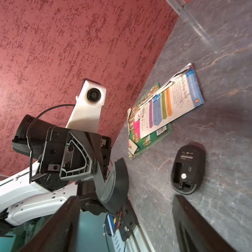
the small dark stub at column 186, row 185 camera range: 27.9 cm
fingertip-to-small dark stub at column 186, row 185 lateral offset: right by 12.2 cm
